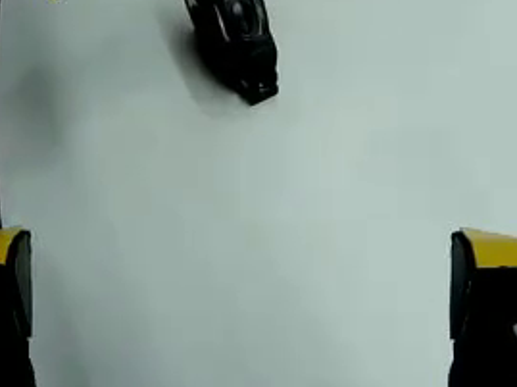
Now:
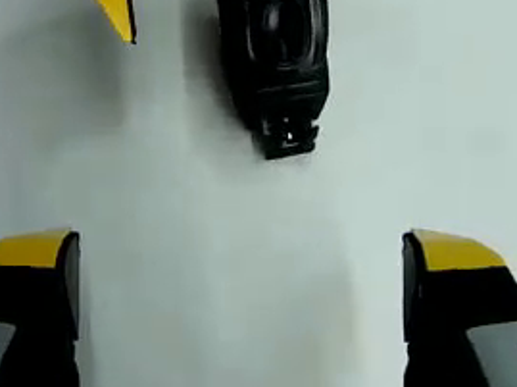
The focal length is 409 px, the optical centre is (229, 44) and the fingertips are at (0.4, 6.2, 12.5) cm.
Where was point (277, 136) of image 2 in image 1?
[253, 87]
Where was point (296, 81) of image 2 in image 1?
[255, 49]
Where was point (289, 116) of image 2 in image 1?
[258, 73]
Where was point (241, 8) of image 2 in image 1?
[212, 10]
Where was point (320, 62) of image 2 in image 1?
[266, 34]
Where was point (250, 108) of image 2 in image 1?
[230, 79]
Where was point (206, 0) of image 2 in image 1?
[182, 22]
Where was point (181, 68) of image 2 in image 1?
[176, 68]
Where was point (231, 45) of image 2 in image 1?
[206, 41]
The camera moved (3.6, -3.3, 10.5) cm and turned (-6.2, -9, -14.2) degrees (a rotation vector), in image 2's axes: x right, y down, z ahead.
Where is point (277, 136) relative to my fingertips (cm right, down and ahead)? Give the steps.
Same point in image 1: (253, 87)
Lens distortion: small
Corrected for the turn = (253, 87) rotated by (6.2, 9, 14.2) degrees = (312, 56)
Shift in y = 56 - 136 = -80 px
Pixels from centre = 56 - 44 = 12 px
Depth = (focal length * move down - pixels from centre * move ahead) / shift = (409 * (-3.3) - 12 * 10.5) / (-80) = (-1349.7 - 126) / (-80) = -1475.7 / (-80) = 18.4 cm
Right of the camera = (x - centre x) * depth / focal length = (277 - 229) * 18.4 / 409 = 2.2 cm
Down from the camera = (y - centre y) * depth / focal length = (136 - 44) * 18.4 / 409 = 4.1 cm
From the fingertips = (right, down, depth) - fingertips = (2.2, 4.1, 18.4) - (0.4, 6.2, 12.5) = (1.8, -2.1, 5.9) cm
If I closed now, would that point be between the fingertips? no
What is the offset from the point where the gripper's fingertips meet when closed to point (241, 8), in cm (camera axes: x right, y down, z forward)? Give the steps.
Same point in image 1: (212, 10)
Lens distortion: small
Corrected for the turn = (212, 10) rotated by (6.2, 9, 14.2) degrees = (291, -30)
Shift in x = 291 - 241 = 50 px
Pixels from centre = 291 - 229 = 62 px
Depth = (focal length * move right - pixels from centre * move ahead) / shift = (409 * 3.6 - 62 * 10.5) / 50 = (1472.4 - 651) / 50 = 821.4 / 50 = 16.4 cm
Right of the camera = (x - centre x) * depth / focal length = (241 - 229) * 16.4 / 409 = 0.5 cm
Down from the camera = (y - centre y) * depth / focal length = (8 - 44) * 16.4 / 409 = -1.4 cm
From the fingertips = (right, down, depth) - fingertips = (0.5, -1.4, 16.4) - (0.4, 6.2, 12.5) = (0.1, -7.6, 3.9) cm
If I closed now, would that point be between the fingertips? no
